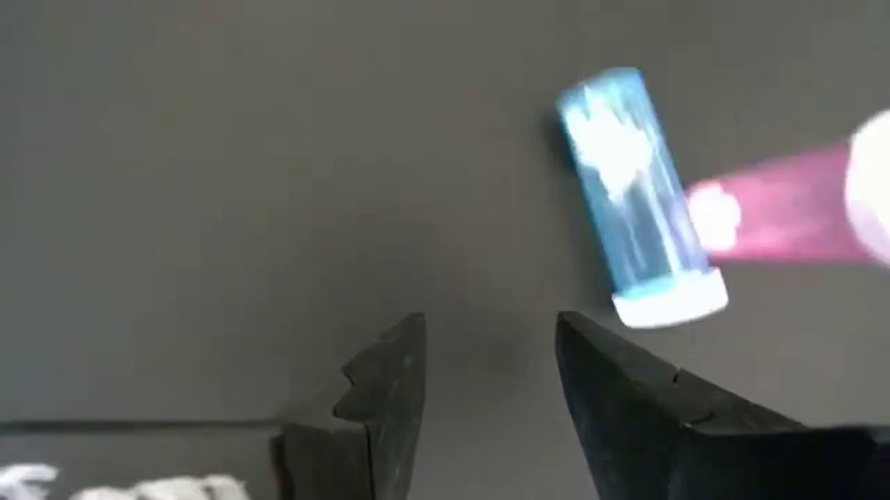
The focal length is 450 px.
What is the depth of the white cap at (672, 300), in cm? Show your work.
True size ≈ 2.8 cm
Endpoints: (619, 317), (723, 285)
Size in the image = √((723 − 619)² + (317 − 285)²) = 109 px
Depth = focal length × true size / size in the image = 450 × 2.8 / 109 = 11.6 cm
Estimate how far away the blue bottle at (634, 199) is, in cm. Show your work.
True size ≈ 2.3 cm
Endpoints: (592, 214), (679, 185)
Size in the image = √((679 − 592)² + (214 − 185)²) = 92 px
Depth = focal length × true size / size in the image = 450 × 2.3 / 92 = 11.2 cm
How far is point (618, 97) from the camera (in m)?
0.118
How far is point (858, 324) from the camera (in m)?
0.145
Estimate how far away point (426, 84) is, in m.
0.130
